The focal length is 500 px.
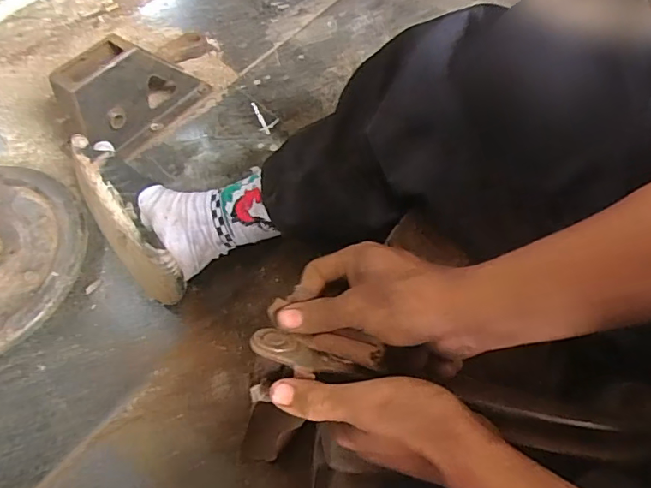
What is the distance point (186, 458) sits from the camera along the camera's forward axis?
54.9 centimetres

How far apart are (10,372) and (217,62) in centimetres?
57.6

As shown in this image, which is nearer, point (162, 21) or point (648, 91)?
point (648, 91)

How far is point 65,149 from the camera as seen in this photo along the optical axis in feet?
2.543

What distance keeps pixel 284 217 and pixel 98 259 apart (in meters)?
0.285

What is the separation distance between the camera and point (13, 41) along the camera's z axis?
885 millimetres

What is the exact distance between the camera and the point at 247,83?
2.801 feet

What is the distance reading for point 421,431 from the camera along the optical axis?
0.291 m

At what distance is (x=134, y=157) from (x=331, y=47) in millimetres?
388

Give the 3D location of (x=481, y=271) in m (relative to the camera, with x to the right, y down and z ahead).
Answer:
(0.095, 0.017, 0.308)

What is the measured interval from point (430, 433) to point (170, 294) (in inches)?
16.13

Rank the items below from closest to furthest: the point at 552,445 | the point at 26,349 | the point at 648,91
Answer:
the point at 552,445, the point at 648,91, the point at 26,349

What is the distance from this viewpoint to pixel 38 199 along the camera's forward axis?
687 millimetres

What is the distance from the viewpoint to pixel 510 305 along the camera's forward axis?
11.71 inches

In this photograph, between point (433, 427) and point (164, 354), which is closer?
point (433, 427)

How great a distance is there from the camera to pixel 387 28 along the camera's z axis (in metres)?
0.913

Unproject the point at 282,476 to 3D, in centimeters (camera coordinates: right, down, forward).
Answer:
(-4.7, 25.0, 54.3)

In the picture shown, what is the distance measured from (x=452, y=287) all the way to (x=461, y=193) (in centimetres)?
15.2

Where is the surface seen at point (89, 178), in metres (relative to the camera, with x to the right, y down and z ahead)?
(-0.289, -0.080, 0.617)

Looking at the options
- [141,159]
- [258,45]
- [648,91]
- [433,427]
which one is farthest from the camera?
[258,45]

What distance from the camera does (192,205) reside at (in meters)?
0.634

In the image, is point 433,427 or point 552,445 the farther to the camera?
point 552,445

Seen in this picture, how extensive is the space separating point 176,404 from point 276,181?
0.281m
